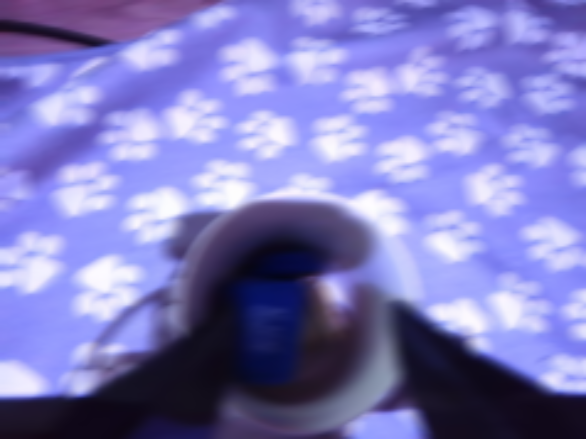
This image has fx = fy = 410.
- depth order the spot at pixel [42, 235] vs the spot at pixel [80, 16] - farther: spot at pixel [80, 16]
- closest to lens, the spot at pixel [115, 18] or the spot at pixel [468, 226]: spot at pixel [468, 226]
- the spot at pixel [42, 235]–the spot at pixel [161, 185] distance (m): 0.065
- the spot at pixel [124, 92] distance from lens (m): 0.228
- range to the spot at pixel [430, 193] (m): 0.243
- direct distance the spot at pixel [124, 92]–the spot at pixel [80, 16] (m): 0.093
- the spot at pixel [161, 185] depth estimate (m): 0.233
